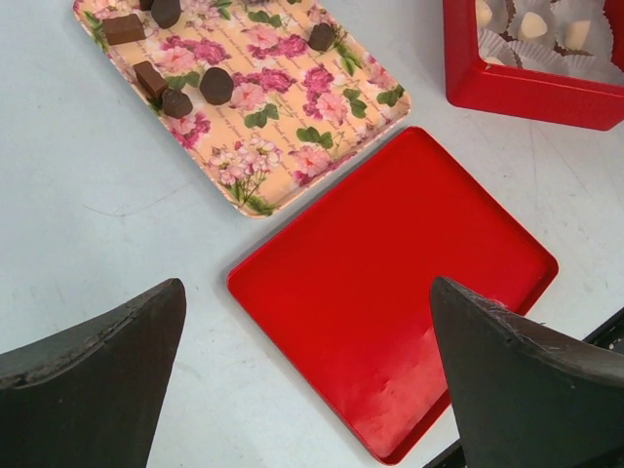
The red lid at (x=406, y=226) lies at roughly 39.4 cm from the camera.
To fit around the dark chocolate at (x=216, y=87), the fingers should spread 3.1 cm.
In camera coordinates, the red box at (x=503, y=90) has a depth of 41.5 cm.
